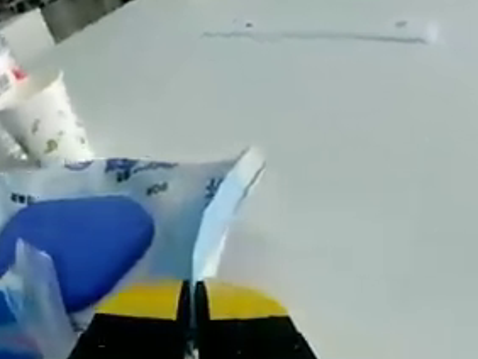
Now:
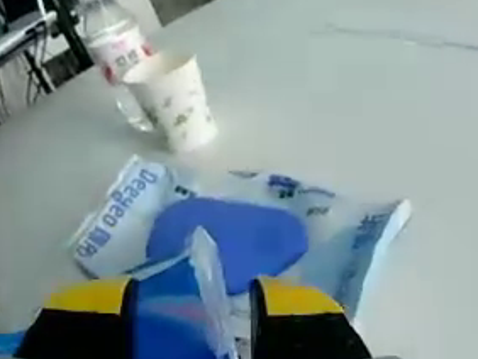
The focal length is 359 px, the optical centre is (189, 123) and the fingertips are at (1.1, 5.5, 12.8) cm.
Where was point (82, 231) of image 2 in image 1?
out of view
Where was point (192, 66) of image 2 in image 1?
[59, 86]
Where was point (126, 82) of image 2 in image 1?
out of view
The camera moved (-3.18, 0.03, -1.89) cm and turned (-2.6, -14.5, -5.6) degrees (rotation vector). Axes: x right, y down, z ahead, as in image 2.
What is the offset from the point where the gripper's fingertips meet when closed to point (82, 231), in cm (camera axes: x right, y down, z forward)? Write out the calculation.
Match in image 1: out of view, so can't triangulate
Estimated depth ≈ 26.9 cm
Right of the camera ≈ -8.6 cm
Down from the camera ≈ 8.6 cm
From the fingertips = (right, down, depth) − fingertips = (-8.6, 8.6, 26.9) − (1.1, 5.5, 12.8) = (-9.7, 3.1, 14.1) cm
Between the fingers? no
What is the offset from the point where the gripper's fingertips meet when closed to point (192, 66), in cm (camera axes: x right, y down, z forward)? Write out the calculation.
Match in image 1: (59, 86)
Lens distortion: too large to triangulate
Estimated depth ≈ 30.1 cm
Right of the camera = (x − centre x) × depth ÷ focal length = (192 − 189) × 30.1 ÷ 359 = 0.3 cm
Down from the camera = (y − centre y) × depth ÷ focal length = (66 − 123) × 30.1 ÷ 359 = -4.8 cm
From the fingertips = (right, down, depth) − fingertips = (0.3, -4.8, 30.1) − (1.1, 5.5, 12.8) = (-0.8, -10.3, 17.3) cm
Between the fingers? no
